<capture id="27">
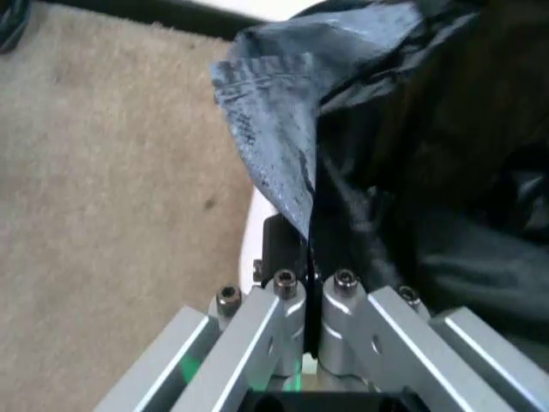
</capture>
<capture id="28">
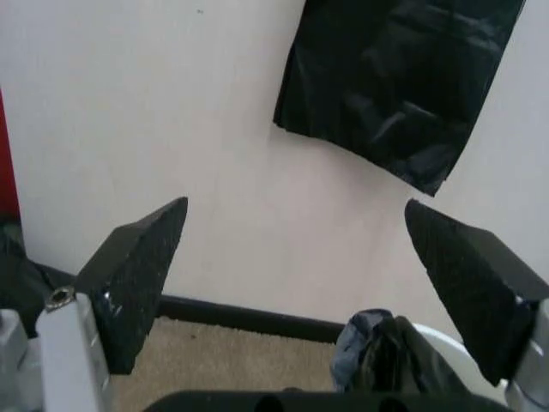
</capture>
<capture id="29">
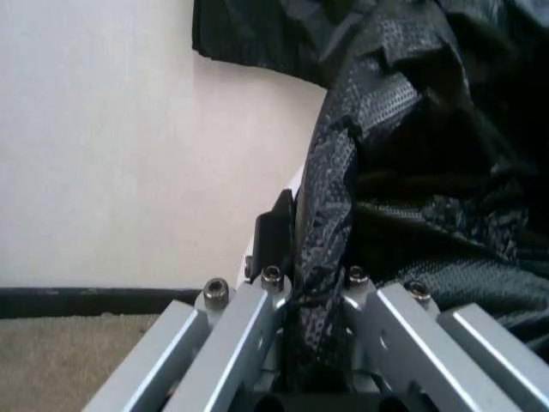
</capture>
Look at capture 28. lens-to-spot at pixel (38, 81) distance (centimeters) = 41.6
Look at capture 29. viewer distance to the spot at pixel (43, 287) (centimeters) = 49.6
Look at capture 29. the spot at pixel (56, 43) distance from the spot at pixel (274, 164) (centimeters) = 31.7
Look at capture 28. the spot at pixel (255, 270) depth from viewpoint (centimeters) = 62.0
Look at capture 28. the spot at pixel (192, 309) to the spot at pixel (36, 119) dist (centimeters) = 39.3
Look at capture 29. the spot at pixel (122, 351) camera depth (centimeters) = 50.9
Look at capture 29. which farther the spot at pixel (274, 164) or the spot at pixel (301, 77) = spot at pixel (274, 164)
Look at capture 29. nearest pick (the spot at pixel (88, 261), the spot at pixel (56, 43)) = spot at pixel (56, 43)
